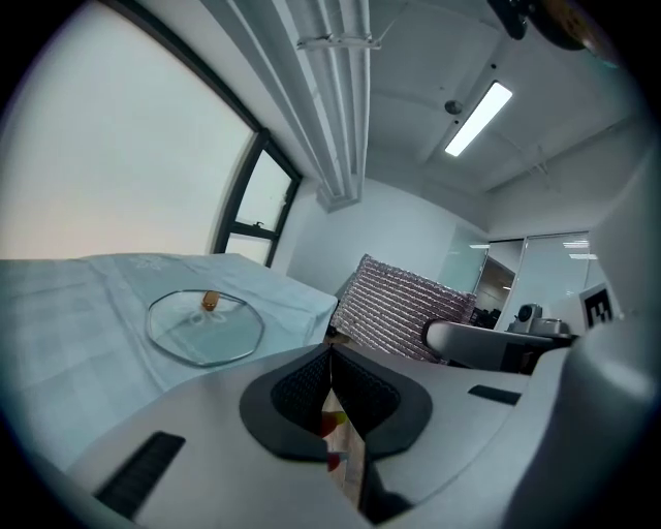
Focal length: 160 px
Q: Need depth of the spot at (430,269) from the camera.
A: 258.0 cm
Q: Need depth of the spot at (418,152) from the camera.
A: 223.2 cm
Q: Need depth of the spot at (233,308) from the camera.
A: 44.6 cm
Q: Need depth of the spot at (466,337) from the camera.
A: 9.1 cm
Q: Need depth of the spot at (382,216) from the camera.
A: 264.5 cm
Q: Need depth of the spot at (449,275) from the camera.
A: 253.5 cm
